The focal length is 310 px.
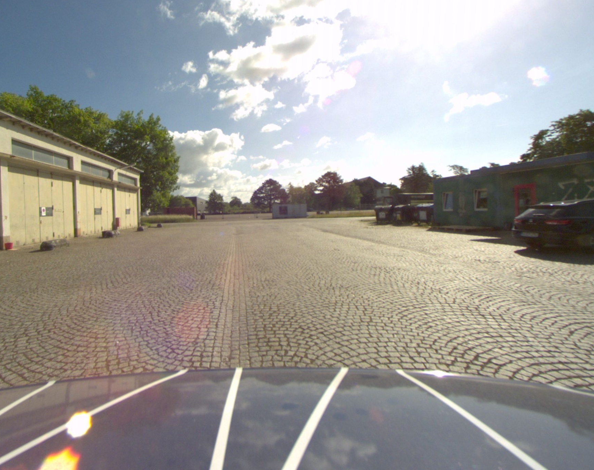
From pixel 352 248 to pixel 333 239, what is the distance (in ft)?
10.7

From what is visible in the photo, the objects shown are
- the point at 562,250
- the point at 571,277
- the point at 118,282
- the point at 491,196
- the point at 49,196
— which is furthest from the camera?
the point at 491,196

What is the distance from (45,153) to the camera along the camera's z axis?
13698 mm

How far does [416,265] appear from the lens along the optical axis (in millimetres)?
8867

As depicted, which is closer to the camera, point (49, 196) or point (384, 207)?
point (49, 196)

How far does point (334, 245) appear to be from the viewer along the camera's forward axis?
13.2 m

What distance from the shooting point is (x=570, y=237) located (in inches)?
384

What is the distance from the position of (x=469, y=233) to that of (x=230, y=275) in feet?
42.6

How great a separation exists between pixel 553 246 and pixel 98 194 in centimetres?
2296

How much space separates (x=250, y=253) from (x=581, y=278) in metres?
8.54

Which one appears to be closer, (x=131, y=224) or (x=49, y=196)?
(x=49, y=196)

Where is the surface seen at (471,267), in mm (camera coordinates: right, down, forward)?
(4266, 793, 9046)

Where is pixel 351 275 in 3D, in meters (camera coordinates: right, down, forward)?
(1.13, 0.90, 7.68)

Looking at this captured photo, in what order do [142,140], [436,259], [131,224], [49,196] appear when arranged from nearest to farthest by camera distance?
[436,259], [49,196], [131,224], [142,140]

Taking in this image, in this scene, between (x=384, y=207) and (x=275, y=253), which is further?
(x=384, y=207)

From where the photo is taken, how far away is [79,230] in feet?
54.7

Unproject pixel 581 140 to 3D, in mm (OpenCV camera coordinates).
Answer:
(24888, -8662, 32957)

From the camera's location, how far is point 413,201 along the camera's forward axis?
91.7 feet

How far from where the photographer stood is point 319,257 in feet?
33.3

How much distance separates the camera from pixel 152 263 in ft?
30.0

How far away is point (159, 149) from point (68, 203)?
17.3 meters

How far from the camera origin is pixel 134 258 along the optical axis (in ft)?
33.1

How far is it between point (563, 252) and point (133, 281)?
39.1 ft
